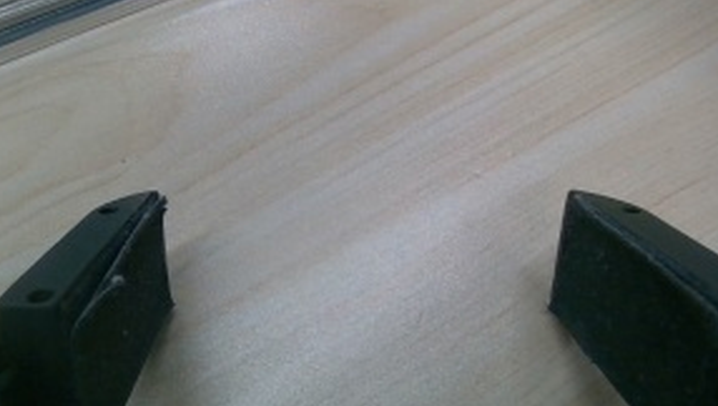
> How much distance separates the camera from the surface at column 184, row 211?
11.3 cm.
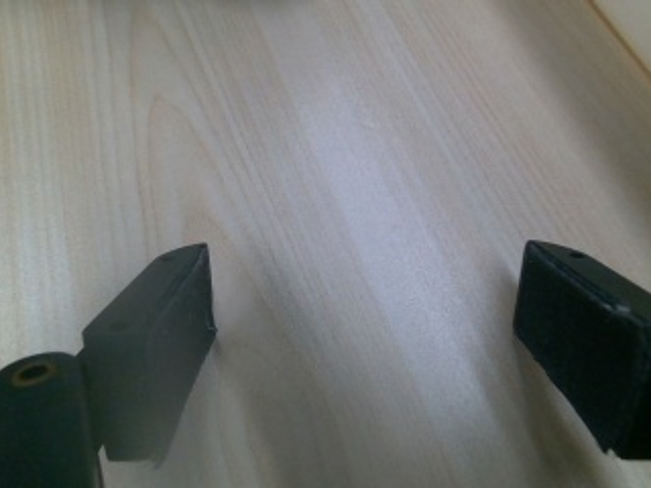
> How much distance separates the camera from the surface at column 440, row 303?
10.7 cm.
